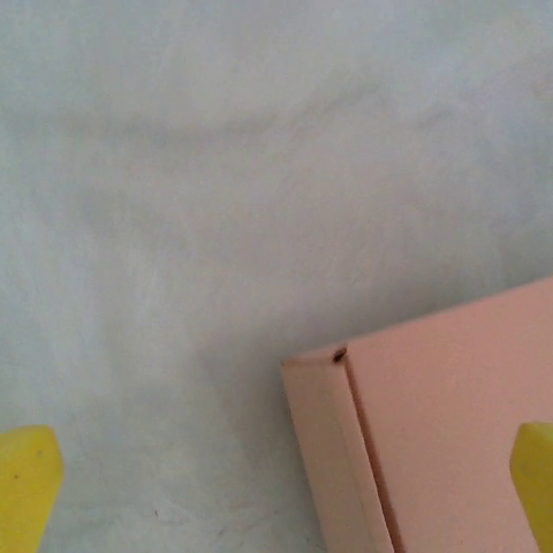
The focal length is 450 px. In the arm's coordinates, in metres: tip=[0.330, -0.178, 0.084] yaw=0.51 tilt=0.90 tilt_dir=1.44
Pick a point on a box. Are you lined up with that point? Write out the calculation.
Box: at (409, 411)
Where the gripper would land if lowered vertically: (159, 425)
Offset right in the image ≈ 0.053 m
Offset up in the image ≈ 0.005 m
Image right, in the arm's axes = (cos(yaw), sin(yaw)) = (cos(0.51), sin(0.51)) = (0.873, 0.488)
Image up, in the arm's axes = (-sin(yaw), cos(yaw)) = (-0.488, 0.873)
Move = offset right × image right + offset up × image up = 0.053 × (0.873, 0.488) + 0.005 × (-0.488, 0.873) = (0.044, 0.030) m
New position = tip + move = (0.330, -0.178) + (0.044, 0.030) = (0.374, -0.148) m
Distance to move = √(0.044² + 0.030²) = 0.053 m
Lined up (within 0.02 m)? 0.053 ≥ 0.02, so no
